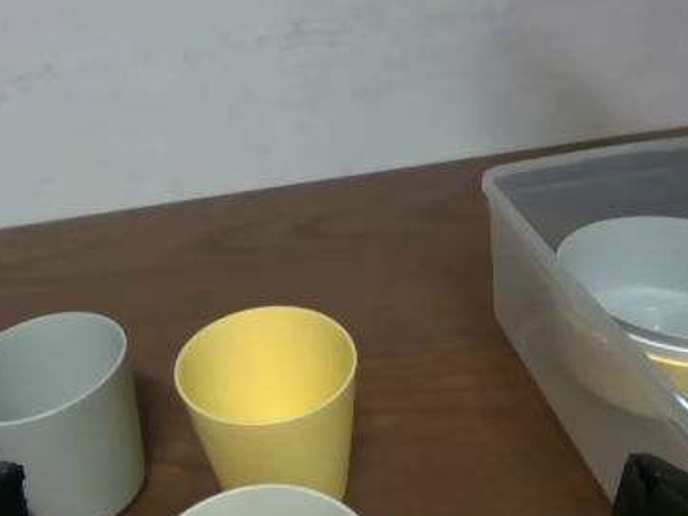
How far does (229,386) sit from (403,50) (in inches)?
14.75

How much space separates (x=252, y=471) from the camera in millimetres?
244

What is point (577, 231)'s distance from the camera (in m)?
0.367

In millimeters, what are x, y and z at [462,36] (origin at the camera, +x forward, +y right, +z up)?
(555, 104, 196)

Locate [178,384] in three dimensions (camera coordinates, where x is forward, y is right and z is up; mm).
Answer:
(241, -67, -51)

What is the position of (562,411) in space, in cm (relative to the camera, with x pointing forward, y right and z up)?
(32.0, 11.2, -7.9)

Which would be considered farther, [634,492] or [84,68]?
[84,68]

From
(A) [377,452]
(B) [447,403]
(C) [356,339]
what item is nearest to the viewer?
(A) [377,452]

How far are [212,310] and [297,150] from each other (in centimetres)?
20.8

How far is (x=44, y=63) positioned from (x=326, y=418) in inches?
16.71

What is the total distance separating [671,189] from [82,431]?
0.354m

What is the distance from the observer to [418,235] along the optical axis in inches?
19.87

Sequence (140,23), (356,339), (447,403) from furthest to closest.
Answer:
1. (140,23)
2. (356,339)
3. (447,403)

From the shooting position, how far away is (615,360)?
0.246 meters

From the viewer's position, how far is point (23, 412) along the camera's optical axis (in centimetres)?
29.0

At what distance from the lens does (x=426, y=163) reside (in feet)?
2.004

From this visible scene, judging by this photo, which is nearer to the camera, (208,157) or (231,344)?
(231,344)

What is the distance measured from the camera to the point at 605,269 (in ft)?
1.240

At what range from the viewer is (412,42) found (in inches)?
21.65

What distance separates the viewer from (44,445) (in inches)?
9.49

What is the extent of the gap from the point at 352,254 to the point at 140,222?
211mm

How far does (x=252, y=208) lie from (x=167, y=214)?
0.082 meters

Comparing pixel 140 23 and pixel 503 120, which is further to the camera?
pixel 503 120
